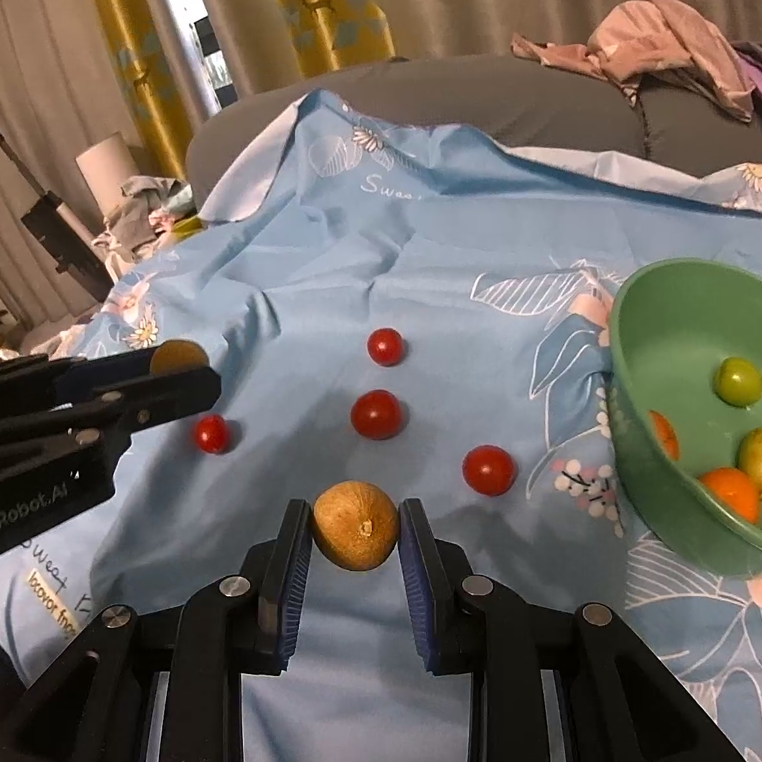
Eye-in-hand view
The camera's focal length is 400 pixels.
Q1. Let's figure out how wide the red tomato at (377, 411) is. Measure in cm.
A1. around 3.1 cm

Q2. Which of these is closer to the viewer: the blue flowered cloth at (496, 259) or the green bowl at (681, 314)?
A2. the green bowl

